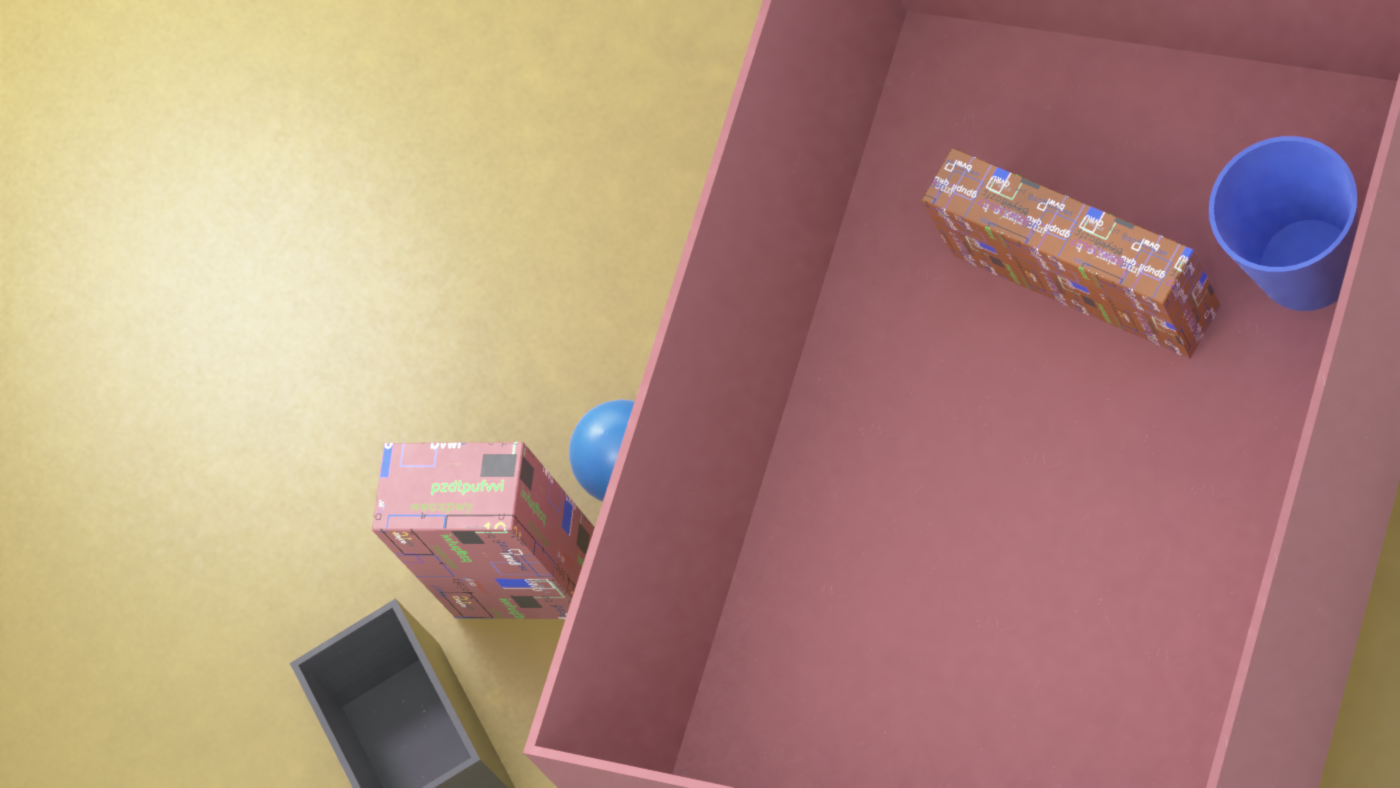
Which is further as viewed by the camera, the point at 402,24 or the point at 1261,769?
the point at 402,24

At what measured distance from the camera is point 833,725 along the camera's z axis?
116.46 inches

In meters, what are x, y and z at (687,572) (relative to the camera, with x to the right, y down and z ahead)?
(-0.008, 0.109, 2.945)

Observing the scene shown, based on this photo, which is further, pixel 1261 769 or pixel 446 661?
pixel 446 661

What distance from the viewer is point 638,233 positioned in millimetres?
3137

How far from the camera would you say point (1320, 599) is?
2786mm

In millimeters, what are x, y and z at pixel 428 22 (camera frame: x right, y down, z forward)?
(-183, -250, 3247)

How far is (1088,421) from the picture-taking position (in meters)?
2.99

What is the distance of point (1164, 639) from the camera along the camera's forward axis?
2.92 m

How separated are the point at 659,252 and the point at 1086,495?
344 millimetres

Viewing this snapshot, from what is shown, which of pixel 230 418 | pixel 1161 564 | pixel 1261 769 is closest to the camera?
pixel 1261 769

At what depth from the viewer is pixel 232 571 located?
3125mm

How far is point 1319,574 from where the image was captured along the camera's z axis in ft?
9.10

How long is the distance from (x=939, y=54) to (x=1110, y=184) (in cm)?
15.4

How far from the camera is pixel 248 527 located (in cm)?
313.4

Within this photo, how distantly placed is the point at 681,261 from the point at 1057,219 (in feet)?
0.81

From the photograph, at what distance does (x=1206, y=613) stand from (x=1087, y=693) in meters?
0.09
